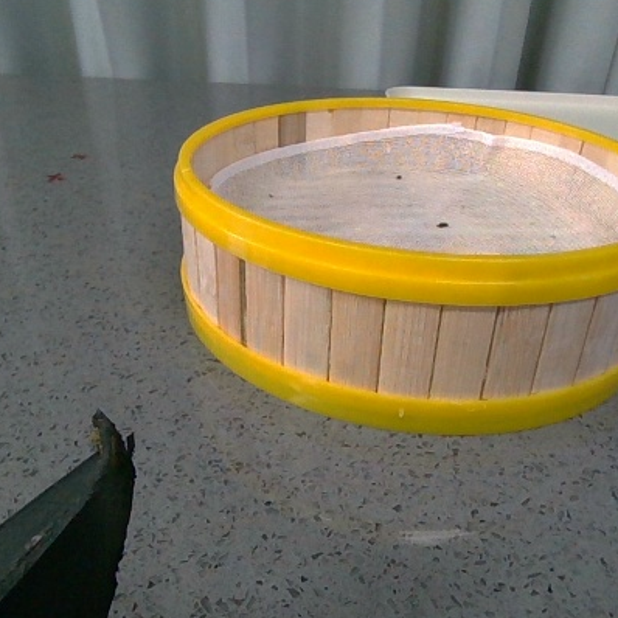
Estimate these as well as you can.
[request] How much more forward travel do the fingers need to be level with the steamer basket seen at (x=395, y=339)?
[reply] In the gripper's forward direction, the gap from the tips to the steamer basket seen at (x=395, y=339) measures 95mm.
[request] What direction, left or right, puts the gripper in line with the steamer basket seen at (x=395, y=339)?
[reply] In the photo, the steamer basket seen at (x=395, y=339) is found to the right of the gripper.
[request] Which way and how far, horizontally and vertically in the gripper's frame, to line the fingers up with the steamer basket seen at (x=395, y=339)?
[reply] To line the gripper up with the steamer basket seen at (x=395, y=339) in its own frame, it should move 12mm right and 32mm down.
